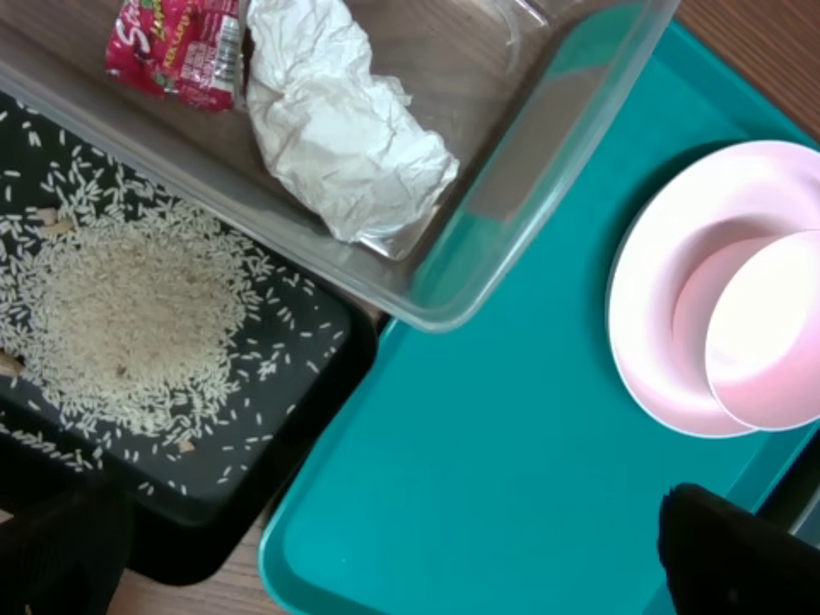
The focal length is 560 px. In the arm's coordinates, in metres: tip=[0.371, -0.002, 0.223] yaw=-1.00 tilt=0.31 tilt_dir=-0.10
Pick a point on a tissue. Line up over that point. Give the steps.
Tissue: pixel (368, 168)
Spot straight below the gripper: (320, 284)
Error right in the image ≈ 0.021 m
Error up in the image ≈ 0.062 m
Image right, in the arm's axes = (cos(yaw), sin(yaw)) = (cos(-1.00), sin(-1.00)) = (0.540, -0.841)
Image up, in the arm's axes = (-sin(yaw), cos(yaw)) = (0.841, 0.540)
Move = error right * image right + error up * image up = 0.021 * (0.540, -0.841) + 0.062 * (0.841, 0.540) = (0.063, 0.016) m
Target = tip + move = (0.371, -0.002) + (0.063, 0.016) = (0.434, 0.014) m
Distance to move = sqrt(0.063^2 + 0.016^2) = 0.065 m
Lined up to begin with (within 0.02 m)? 0.065 >= 0.02, so no
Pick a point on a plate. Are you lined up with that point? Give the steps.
Plate: pixel (762, 188)
Spot straight below the gripper: (320, 284)
Error right in the image ≈ 0.270 m
Error up in the image ≈ 0.056 m
Image right, in the arm's axes = (cos(yaw), sin(yaw)) = (cos(-1.00), sin(-1.00)) = (0.540, -0.841)
Image up, in the arm's axes = (-sin(yaw), cos(yaw)) = (0.841, 0.540)
Move = error right * image right + error up * image up = 0.270 * (0.540, -0.841) + 0.056 * (0.841, 0.540) = (0.193, -0.197) m
Target = tip + move = (0.371, -0.002) + (0.193, -0.197) = (0.564, -0.199) m
Distance to move = sqrt(0.193^2 + (-0.197)^2) = 0.276 m
Lined up (within 0.02 m)? 0.276 >= 0.02, so no
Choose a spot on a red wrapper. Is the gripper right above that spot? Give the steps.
Red wrapper: pixel (175, 45)
Spot straight below the gripper: (320, 284)
Error right in the image ≈ -0.066 m
Error up in the image ≈ 0.118 m
Image right, in the arm's axes = (cos(yaw), sin(yaw)) = (cos(-1.00), sin(-1.00)) = (0.540, -0.841)
Image up, in the arm's axes = (-sin(yaw), cos(yaw)) = (0.841, 0.540)
Move = error right * image right + error up * image up = -0.066 * (0.540, -0.841) + 0.118 * (0.841, 0.540) = (0.064, 0.119) m
Target = tip + move = (0.371, -0.002) + (0.064, 0.119) = (0.435, 0.117) m
Distance to move = sqrt(0.064^2 + 0.119^2) = 0.135 m
Lined up (within 0.02 m)? 0.135 >= 0.02, so no
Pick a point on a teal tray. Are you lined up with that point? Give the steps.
Teal tray: pixel (492, 468)
Spot straight below the gripper: (320, 284)
Error right in the image ≈ 0.109 m
Error up in the image ≈ -0.125 m
Image right, in the arm's axes = (cos(yaw), sin(yaw)) = (cos(-1.00), sin(-1.00)) = (0.540, -0.841)
Image up, in the arm's axes = (-sin(yaw), cos(yaw)) = (0.841, 0.540)
Move = error right * image right + error up * image up = 0.109 * (0.540, -0.841) + (-0.125) * (0.841, 0.540) = (-0.046, -0.159) m
Target = tip + move = (0.371, -0.002) + (-0.046, -0.159) = (0.325, -0.161) m
Distance to move = sqrt((-0.046)^2 + (-0.159)^2) = 0.166 m
Lined up (within 0.02 m)? 0.166 >= 0.02, so no
